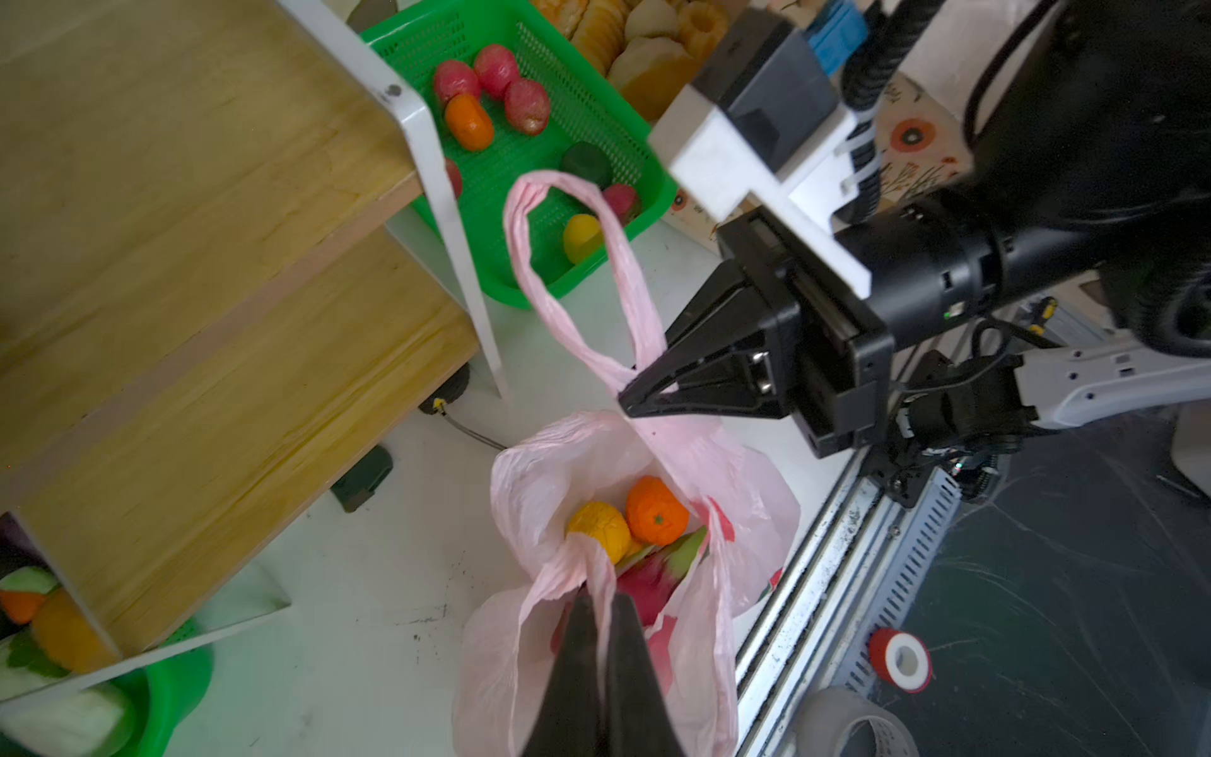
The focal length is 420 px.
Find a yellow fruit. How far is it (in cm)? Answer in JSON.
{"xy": [599, 522], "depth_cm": 40.5}
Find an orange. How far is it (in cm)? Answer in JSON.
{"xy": [468, 122], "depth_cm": 51.8}
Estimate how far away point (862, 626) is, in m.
0.462
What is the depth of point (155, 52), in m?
0.172
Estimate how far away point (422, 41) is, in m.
0.518
